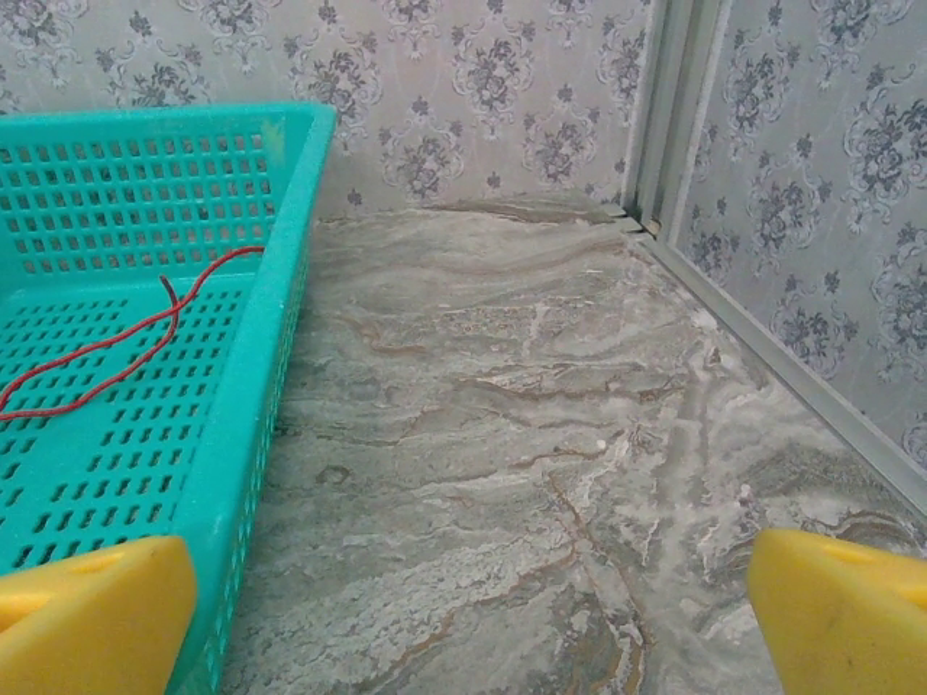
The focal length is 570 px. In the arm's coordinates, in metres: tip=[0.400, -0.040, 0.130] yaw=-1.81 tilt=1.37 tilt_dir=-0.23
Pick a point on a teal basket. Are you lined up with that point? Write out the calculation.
Teal basket: at (120, 199)
Going straight down, the gripper lands: below the image
Error right in the image ≈ -0.214 m
Error up in the image ≈ 0.280 m
Image right, in the arm's axes = (cos(yaw), sin(yaw)) = (cos(-1.81), sin(-1.81)) = (-0.237, -0.972)
Image up, in the arm's axes = (-sin(yaw), cos(yaw)) = (0.972, -0.237)
Move = error right × image right + error up × image up = -0.214 × (-0.237, -0.972) + 0.280 × (0.972, -0.237) = (0.323, 0.142) m
New position = tip + move = (0.400, -0.040) + (0.323, 0.142) = (0.723, 0.102) m
Distance to move = √(0.323² + 0.142²) = 0.353 m
Lined up (within 0.02 m)? 0.353 ≥ 0.02, so no
